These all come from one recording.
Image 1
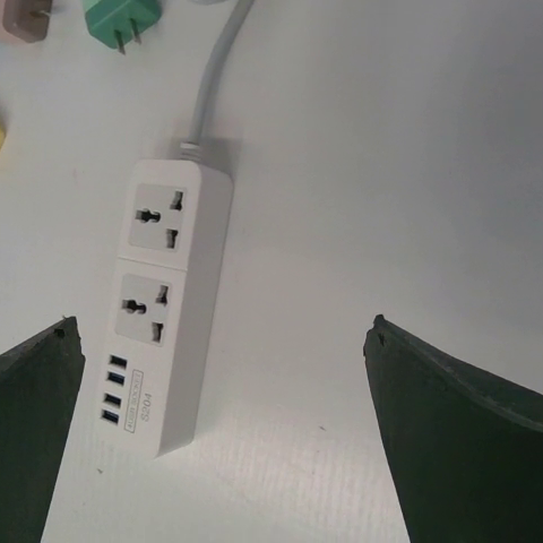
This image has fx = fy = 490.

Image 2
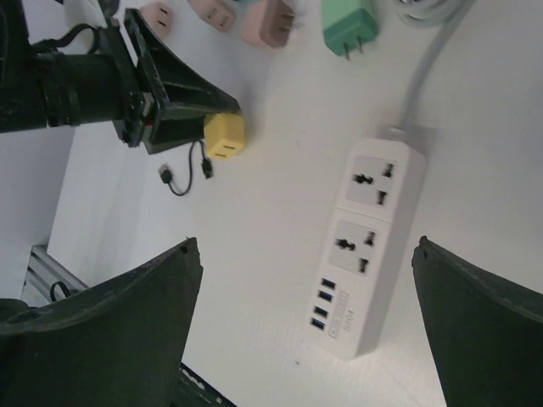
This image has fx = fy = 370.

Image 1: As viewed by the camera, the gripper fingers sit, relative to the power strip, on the right.
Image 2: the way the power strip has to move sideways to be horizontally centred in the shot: left.
